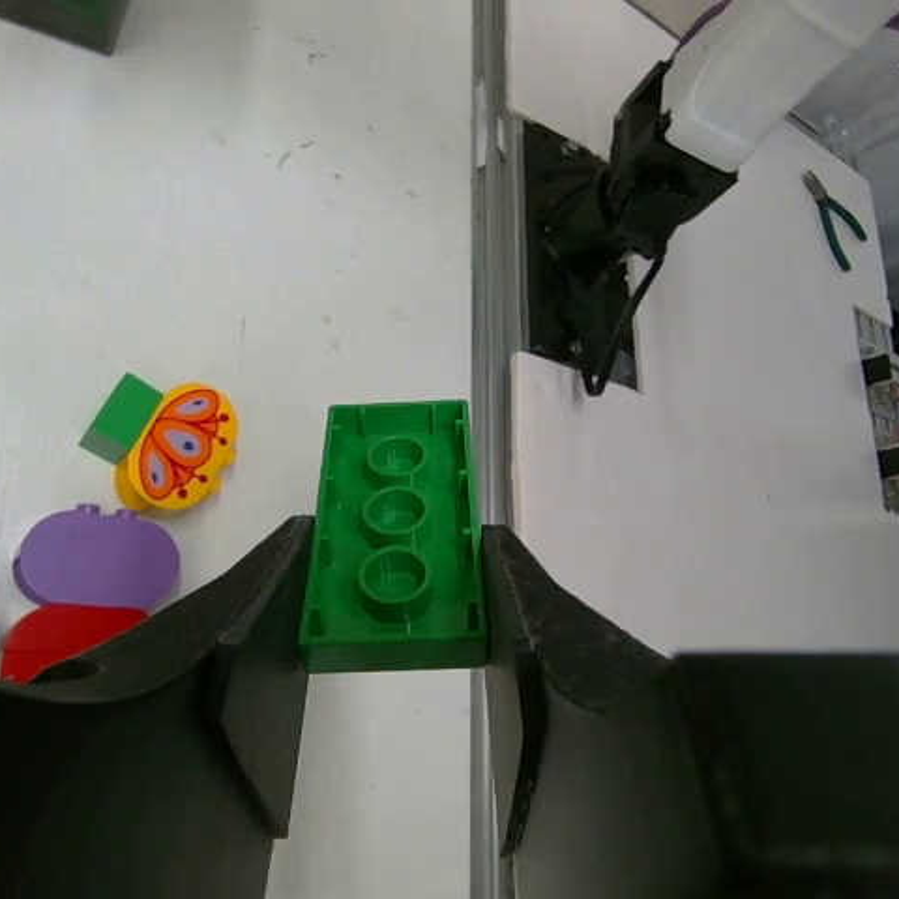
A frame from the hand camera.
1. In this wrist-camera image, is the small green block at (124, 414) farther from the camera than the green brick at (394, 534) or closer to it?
Farther
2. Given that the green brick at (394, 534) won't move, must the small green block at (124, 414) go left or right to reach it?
Right
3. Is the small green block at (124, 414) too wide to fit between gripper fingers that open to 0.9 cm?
Yes
